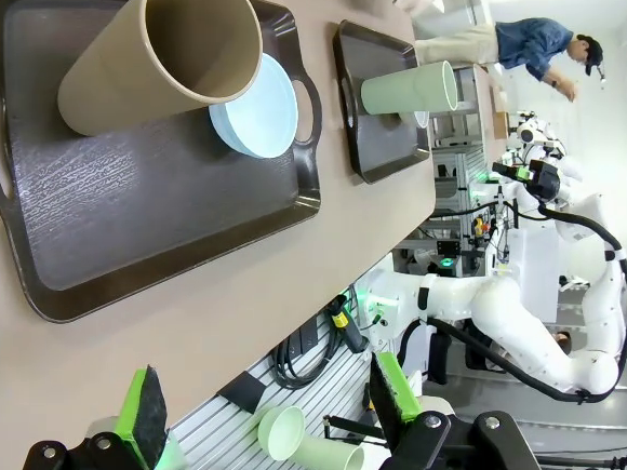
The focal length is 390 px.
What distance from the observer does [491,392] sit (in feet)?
11.026

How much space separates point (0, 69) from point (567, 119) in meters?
4.446

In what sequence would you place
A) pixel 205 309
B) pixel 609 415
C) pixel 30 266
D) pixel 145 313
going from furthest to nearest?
pixel 609 415 → pixel 205 309 → pixel 145 313 → pixel 30 266

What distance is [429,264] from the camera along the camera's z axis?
313.3 cm

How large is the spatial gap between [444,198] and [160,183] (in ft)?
7.550

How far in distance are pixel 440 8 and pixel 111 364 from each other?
1.571 meters

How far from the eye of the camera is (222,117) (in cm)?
34.8

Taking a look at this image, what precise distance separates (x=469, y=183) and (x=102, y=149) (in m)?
2.337

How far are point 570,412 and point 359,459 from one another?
10.898 ft

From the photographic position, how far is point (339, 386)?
94.3 cm

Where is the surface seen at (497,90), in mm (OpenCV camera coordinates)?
(1418, -1108, 2644)

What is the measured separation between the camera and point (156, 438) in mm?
108

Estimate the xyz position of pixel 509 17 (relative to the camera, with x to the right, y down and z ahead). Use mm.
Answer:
(1965, -2152, 3140)

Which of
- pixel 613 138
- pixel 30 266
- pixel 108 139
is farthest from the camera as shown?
pixel 613 138

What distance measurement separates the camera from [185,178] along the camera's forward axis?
0.372m

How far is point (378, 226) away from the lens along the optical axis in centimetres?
75.6

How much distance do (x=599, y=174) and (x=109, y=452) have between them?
454.6cm

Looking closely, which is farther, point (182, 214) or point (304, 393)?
point (304, 393)

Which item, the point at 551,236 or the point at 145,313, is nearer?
the point at 145,313

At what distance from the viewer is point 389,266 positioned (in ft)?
3.712

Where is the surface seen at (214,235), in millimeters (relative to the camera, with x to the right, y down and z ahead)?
(-104, 0, 405)

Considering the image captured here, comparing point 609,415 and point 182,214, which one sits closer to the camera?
point 182,214

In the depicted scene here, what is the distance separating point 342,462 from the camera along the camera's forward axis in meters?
0.655
